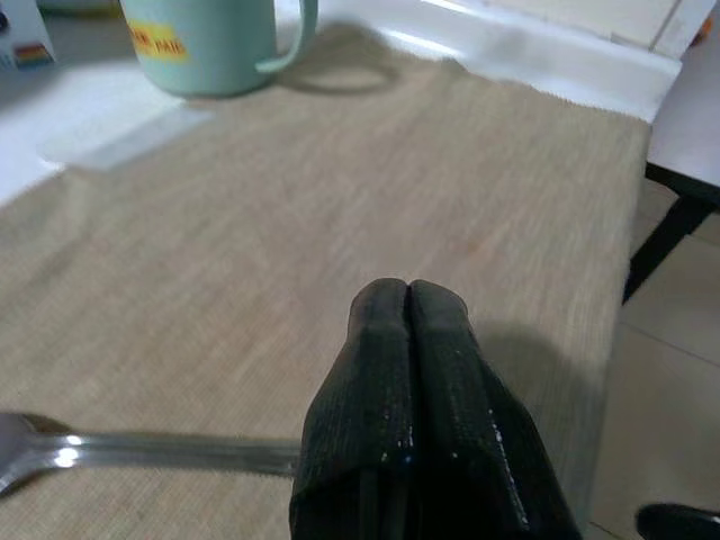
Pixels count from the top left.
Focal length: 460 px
What is the depth value of pixel 426,352, in cm? Roughly is fine. Reply in plain English.
I'd estimate 7 centimeters.
what depth is pixel 658,87 at
I need it in cm. Roughly is fine. Reply in plain English.
Somewhere near 29 centimeters.
depth of pixel 629,237
I need it in cm. Roughly is fine. Reply in plain English.
Pixel 629,237 sits about 21 centimeters away.
Which object lies further away from the lens, pixel 43,164 or pixel 280,258? Reply in plain English.
Pixel 43,164 is farther.
Is pixel 168,467 at less than 20 centimeters from the camera?
Yes
